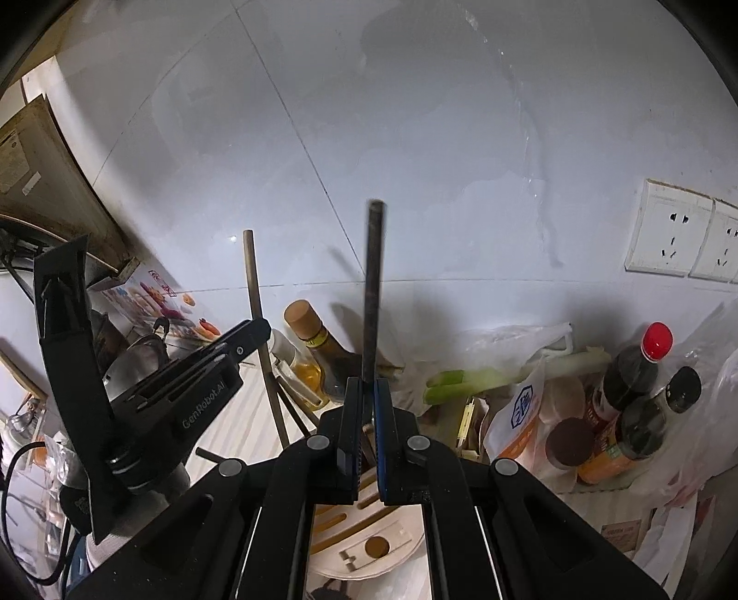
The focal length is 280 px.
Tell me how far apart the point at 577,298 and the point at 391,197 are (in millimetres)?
248

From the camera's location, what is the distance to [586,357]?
311 millimetres

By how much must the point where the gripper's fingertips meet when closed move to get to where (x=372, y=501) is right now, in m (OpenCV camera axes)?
(0.001, 0.115, 0.066)

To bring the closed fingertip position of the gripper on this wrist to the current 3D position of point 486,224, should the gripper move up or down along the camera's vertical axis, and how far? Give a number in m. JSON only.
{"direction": "up", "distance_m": 0.126}

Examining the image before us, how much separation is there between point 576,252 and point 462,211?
0.433ft

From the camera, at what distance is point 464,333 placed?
370 mm

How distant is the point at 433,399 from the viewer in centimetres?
38.1

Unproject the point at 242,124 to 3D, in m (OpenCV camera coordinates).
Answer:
(-0.131, -0.197, 0.221)

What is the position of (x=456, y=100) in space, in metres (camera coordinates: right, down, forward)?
(0.068, -0.169, 0.167)

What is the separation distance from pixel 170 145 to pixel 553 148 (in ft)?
1.390

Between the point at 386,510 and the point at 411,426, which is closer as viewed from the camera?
the point at 411,426

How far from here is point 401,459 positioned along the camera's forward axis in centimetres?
7.4

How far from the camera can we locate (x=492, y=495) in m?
0.060

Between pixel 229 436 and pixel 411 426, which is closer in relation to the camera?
pixel 411 426

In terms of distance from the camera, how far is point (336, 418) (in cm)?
9.6

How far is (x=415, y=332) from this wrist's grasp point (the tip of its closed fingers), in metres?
0.280

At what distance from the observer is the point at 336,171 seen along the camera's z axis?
0.816 feet

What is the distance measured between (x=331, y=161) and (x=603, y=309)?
0.362m

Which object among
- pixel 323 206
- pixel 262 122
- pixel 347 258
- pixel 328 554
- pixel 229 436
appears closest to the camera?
pixel 328 554

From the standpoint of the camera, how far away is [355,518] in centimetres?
19.6

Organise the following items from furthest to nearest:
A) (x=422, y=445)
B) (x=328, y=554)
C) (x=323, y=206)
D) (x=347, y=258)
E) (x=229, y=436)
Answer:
(x=229, y=436)
(x=347, y=258)
(x=323, y=206)
(x=328, y=554)
(x=422, y=445)

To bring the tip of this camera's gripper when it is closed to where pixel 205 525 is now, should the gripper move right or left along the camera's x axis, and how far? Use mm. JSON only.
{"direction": "left", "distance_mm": 38}

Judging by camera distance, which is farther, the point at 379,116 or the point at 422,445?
the point at 379,116

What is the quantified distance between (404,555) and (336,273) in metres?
0.321

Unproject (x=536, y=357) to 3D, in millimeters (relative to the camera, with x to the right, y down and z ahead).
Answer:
(213, 53, 313)

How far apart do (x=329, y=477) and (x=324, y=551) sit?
19.5 centimetres

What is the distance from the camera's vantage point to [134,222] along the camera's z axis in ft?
1.253
